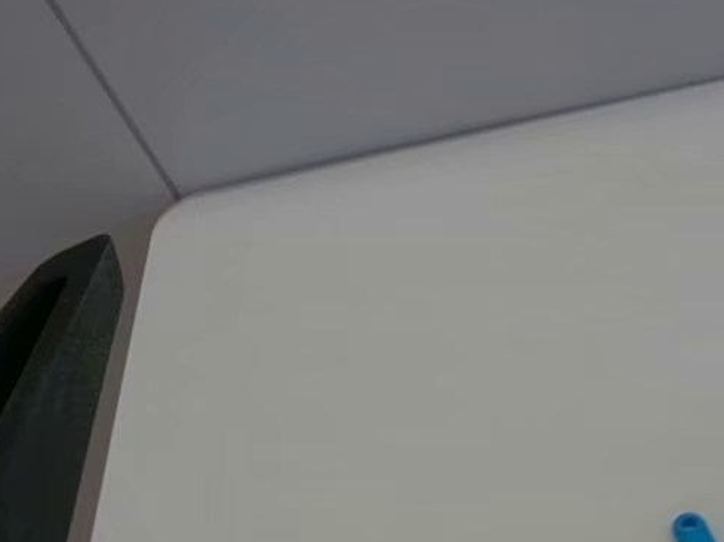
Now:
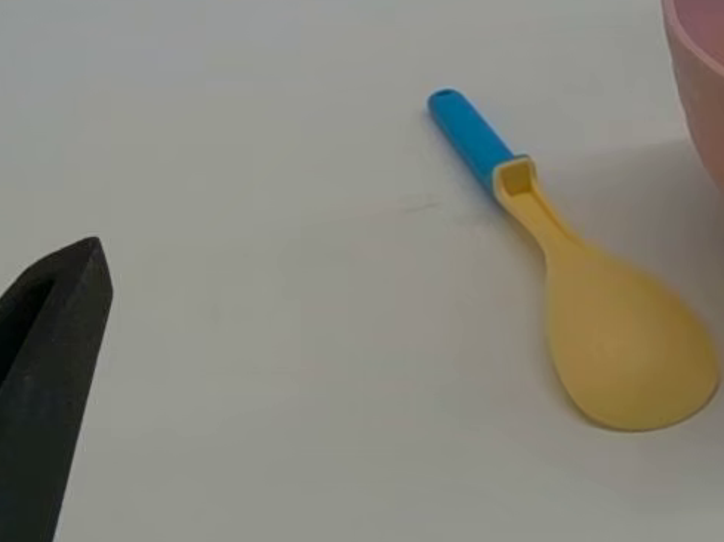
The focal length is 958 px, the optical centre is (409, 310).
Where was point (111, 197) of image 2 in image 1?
out of view
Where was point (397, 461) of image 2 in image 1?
out of view
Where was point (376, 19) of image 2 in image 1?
[605, 361]
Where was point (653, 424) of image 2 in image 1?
out of view
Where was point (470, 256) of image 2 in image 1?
out of view
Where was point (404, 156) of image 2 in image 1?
out of view
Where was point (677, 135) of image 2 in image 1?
out of view
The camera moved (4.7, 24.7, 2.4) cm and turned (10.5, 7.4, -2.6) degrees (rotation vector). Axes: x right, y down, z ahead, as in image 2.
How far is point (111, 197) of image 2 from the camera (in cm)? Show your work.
In image 1: out of view, so can't triangulate
Depth by eye ≈ 35.7 cm
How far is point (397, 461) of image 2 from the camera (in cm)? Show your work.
In image 1: out of view, so can't triangulate
Depth by eye ≈ 24.3 cm
